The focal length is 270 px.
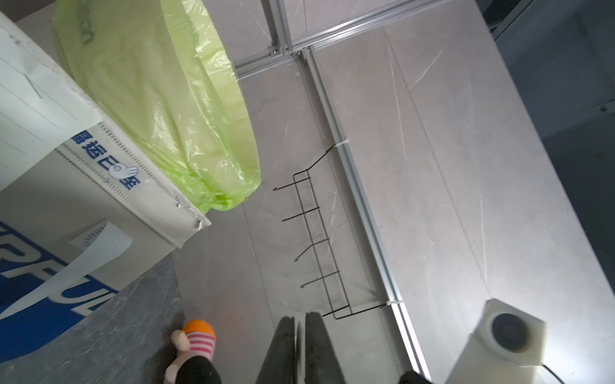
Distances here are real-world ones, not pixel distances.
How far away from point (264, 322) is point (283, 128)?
0.47 meters

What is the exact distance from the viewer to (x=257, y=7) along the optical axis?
0.56 metres

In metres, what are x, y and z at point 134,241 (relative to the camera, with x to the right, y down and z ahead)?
(-0.136, 0.036, 0.206)

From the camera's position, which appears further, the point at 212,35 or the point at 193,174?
the point at 212,35

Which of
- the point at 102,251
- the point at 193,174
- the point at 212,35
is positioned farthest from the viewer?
the point at 212,35

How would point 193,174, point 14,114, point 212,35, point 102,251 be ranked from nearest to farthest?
point 14,114, point 102,251, point 193,174, point 212,35

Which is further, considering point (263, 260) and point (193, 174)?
point (263, 260)

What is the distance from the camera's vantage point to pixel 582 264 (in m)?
0.63

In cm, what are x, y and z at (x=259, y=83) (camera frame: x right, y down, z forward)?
(-13.5, -28.9, 73.7)

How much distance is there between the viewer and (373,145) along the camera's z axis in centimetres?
69.6

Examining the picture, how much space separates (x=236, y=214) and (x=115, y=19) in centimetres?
53.2

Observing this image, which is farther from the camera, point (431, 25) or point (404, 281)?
point (431, 25)

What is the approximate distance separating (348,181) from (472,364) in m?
0.49

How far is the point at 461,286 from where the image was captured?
2.117 ft

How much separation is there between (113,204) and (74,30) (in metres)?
0.15

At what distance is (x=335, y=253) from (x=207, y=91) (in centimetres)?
52.3

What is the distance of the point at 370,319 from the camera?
2.128 ft

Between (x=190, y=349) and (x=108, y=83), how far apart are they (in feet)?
1.63

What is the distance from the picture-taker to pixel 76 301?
20.7 centimetres

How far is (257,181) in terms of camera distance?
1.090 feet

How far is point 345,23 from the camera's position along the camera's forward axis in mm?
707

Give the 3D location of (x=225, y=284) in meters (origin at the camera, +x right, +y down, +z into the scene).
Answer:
(-0.212, 0.221, 0.686)

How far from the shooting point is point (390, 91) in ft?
2.32
